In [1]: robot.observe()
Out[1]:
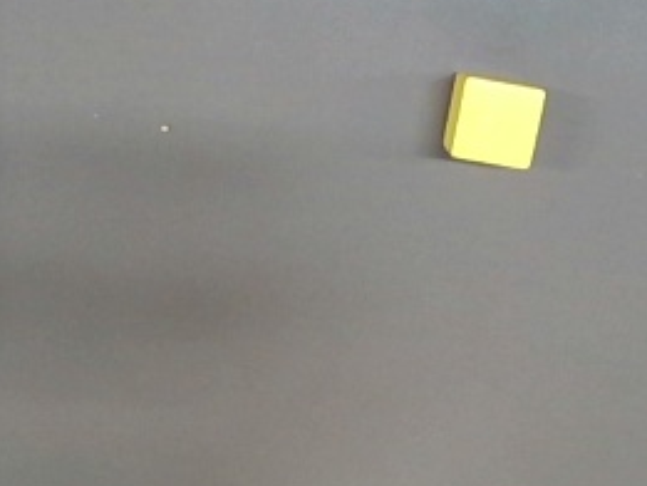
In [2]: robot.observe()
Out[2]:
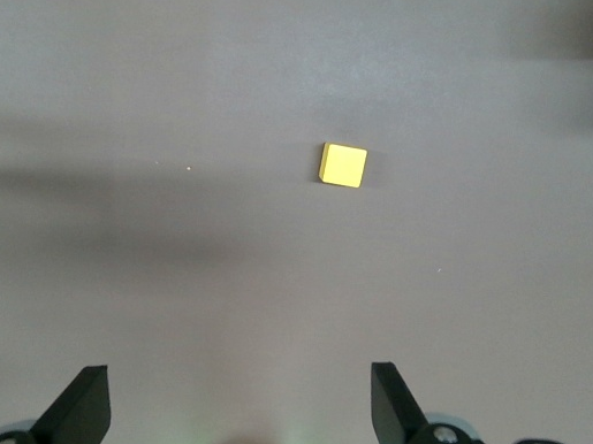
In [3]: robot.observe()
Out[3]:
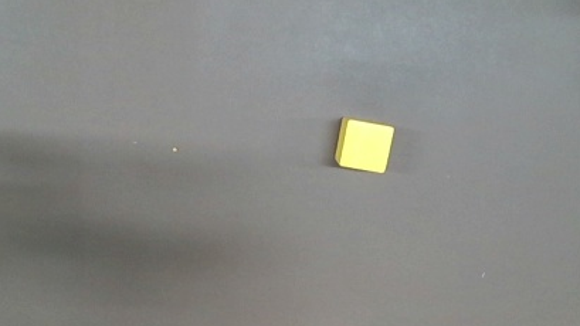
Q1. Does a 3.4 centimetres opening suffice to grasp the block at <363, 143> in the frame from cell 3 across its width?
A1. no

